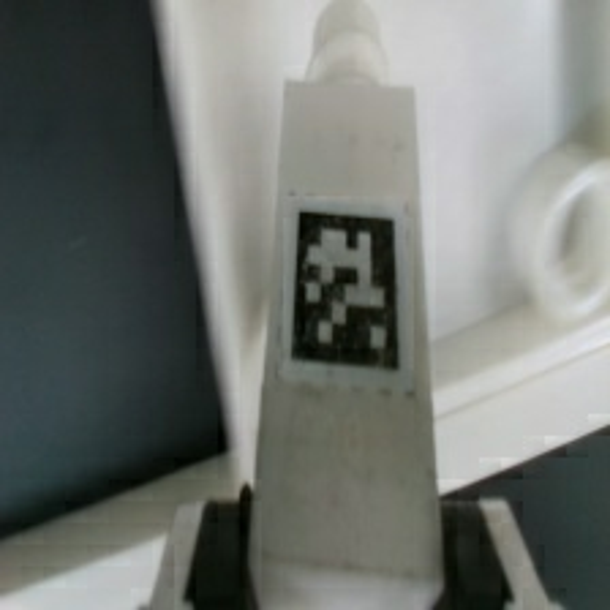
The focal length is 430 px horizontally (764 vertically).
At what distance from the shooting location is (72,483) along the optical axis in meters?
0.208

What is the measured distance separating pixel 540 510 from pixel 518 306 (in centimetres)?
6.7

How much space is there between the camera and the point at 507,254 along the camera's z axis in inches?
7.54

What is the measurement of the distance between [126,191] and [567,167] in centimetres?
18.5

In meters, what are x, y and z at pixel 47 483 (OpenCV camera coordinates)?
(-0.126, 0.050, 0.207)

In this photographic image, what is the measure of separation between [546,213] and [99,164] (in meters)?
0.187

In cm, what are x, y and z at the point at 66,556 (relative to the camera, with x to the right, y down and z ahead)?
(-10.6, 6.3, 18.9)

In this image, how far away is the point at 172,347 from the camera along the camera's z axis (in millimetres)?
198

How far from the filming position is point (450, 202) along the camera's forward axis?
0.615 feet

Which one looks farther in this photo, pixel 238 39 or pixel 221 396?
pixel 221 396

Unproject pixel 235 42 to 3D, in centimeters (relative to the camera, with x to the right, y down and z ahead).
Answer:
(-3.0, -5.9, 17.5)

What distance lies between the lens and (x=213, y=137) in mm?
181

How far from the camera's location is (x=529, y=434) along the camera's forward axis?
17.9 cm

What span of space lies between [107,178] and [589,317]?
0.202 m

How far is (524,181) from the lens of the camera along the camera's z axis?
0.612 feet

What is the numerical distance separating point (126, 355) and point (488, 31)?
17.6 centimetres

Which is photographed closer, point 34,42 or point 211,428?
point 34,42

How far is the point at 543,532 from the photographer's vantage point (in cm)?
22.1

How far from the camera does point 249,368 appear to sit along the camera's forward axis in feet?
0.640

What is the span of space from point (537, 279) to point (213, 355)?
0.143 meters

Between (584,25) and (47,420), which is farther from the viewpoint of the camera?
(47,420)
